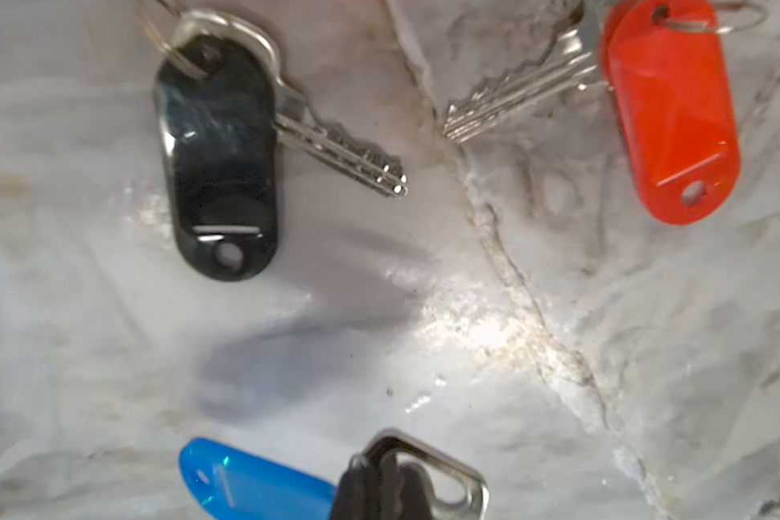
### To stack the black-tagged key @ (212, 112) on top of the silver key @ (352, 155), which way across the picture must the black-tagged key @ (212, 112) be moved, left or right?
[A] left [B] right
[B]

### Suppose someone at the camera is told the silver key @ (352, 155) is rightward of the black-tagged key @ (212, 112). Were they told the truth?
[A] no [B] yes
[B]

